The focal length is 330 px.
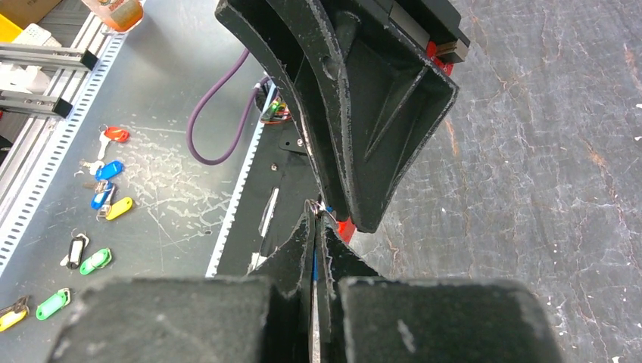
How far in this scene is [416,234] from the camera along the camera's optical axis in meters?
0.418

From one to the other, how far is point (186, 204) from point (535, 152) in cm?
49.1

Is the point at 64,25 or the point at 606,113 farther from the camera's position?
the point at 64,25

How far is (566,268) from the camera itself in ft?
1.226

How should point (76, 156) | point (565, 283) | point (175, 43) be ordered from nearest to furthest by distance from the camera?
point (565, 283)
point (76, 156)
point (175, 43)

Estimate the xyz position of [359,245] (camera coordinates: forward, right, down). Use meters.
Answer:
(0.425, 0.053, 0.082)

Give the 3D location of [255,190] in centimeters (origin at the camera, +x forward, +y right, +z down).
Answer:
(47.5, -9.3, 1.1)

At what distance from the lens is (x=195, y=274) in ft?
1.479

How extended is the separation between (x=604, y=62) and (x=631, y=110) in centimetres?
7.8

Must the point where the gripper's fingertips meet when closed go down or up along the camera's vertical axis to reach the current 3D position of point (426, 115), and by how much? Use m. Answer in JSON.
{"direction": "up", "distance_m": 0.049}

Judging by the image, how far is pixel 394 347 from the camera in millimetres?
30

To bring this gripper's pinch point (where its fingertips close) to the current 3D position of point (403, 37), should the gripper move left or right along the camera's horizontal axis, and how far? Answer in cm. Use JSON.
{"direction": "right", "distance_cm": 3.5}

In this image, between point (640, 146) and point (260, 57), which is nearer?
point (260, 57)

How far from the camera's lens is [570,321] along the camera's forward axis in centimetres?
35.6

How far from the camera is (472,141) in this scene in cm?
44.6

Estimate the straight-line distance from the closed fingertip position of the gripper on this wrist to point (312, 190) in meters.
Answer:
0.311

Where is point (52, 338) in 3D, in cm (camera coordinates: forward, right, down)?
(45.7, -37.6, 22.0)

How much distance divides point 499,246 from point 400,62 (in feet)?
1.107

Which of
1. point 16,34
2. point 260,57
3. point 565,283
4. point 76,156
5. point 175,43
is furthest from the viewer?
point 16,34

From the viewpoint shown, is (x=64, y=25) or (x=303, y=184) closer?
(x=303, y=184)

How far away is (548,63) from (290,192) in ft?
1.351

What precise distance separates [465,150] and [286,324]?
0.449 meters

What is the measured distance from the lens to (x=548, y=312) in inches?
14.29

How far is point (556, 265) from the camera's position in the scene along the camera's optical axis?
37.7 centimetres

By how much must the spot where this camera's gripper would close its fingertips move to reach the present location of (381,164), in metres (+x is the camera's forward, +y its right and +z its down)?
(0.004, 0.031, -0.025)

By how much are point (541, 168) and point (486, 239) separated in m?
0.120

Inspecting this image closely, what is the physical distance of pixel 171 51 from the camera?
60.4cm
